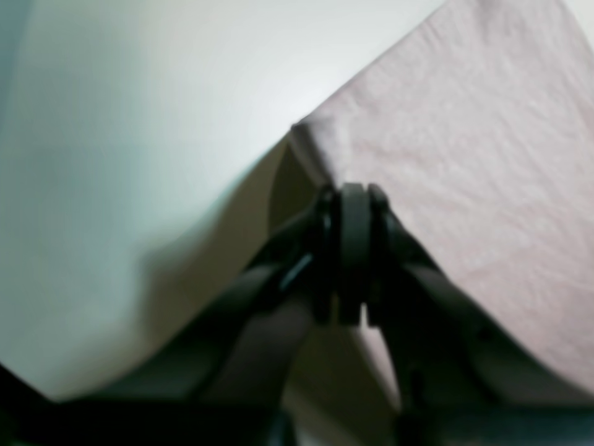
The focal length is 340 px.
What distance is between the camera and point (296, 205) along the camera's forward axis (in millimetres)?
189

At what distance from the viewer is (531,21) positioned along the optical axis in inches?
11.43

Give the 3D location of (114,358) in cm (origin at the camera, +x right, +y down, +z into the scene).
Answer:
(-7.7, 5.8, 15.4)

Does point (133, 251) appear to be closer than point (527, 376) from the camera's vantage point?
No

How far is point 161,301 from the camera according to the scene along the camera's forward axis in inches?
6.41

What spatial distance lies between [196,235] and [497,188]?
21.6 centimetres

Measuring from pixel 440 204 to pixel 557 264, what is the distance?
123 mm

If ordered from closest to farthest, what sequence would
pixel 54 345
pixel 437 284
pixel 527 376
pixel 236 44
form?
pixel 527 376, pixel 437 284, pixel 54 345, pixel 236 44

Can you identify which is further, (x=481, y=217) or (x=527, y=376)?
(x=481, y=217)

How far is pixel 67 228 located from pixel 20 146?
41 mm

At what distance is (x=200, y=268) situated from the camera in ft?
0.558

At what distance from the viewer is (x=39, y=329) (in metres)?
0.149

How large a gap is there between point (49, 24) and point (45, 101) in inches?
1.57

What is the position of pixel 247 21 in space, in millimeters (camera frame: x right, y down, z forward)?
(-29, -119, 206)

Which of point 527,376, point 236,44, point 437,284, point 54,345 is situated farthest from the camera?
point 236,44

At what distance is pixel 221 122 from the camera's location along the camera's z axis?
0.619 ft

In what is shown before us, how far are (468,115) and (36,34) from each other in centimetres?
26.2

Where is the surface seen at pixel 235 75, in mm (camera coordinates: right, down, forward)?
(-34, -83, 197)

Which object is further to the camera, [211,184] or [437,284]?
[211,184]

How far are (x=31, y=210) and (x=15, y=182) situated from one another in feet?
0.044

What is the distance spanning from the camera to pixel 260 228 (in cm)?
18.2

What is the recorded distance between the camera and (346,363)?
180 millimetres

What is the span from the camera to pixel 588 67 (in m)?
0.308
